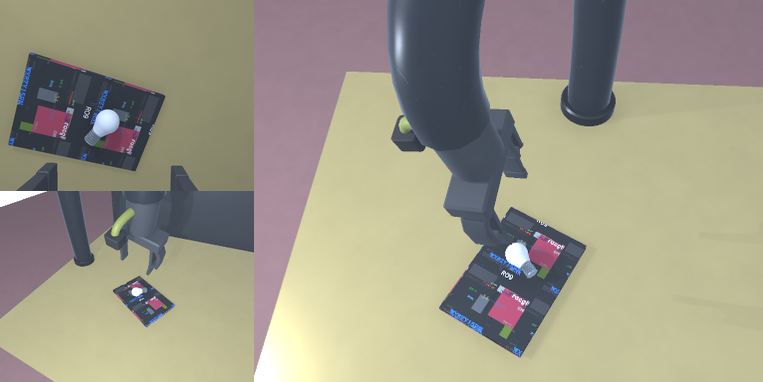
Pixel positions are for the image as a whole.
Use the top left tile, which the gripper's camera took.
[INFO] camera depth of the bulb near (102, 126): 23.8 cm
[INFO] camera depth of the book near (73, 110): 25.7 cm
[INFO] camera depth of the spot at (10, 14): 22.5 cm
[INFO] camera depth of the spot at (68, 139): 26.8 cm
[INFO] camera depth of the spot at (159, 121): 29.3 cm
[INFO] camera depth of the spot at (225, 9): 26.2 cm
